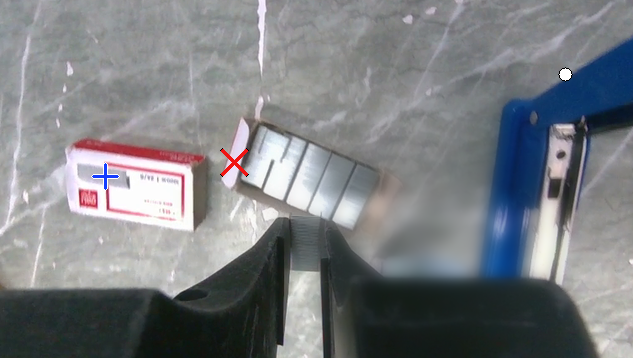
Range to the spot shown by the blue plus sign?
189 mm.

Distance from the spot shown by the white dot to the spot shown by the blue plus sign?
235 mm.

